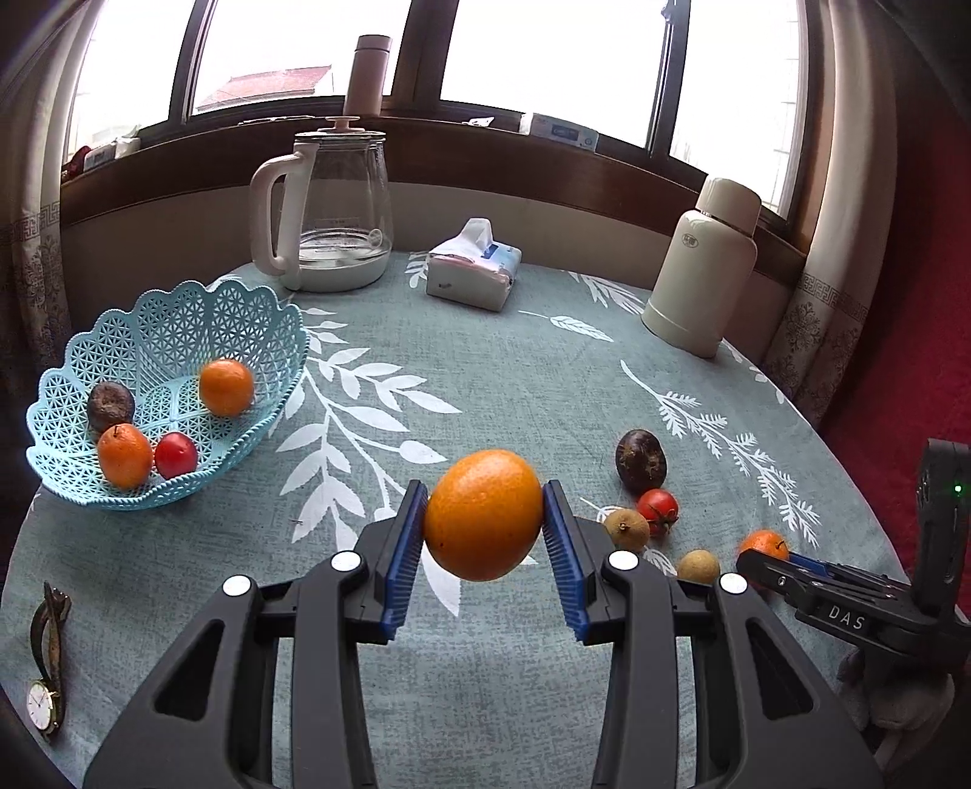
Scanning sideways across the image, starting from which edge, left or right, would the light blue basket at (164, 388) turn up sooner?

left

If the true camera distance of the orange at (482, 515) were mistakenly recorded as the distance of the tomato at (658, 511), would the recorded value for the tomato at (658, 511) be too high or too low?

too low

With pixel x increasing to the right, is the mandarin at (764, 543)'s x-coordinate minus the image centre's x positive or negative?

positive

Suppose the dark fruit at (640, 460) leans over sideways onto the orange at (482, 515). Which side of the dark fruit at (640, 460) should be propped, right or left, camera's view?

left

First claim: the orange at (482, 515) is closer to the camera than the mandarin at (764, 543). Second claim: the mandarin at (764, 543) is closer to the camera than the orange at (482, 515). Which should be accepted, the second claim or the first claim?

the first claim

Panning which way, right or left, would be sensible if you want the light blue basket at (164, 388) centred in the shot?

left

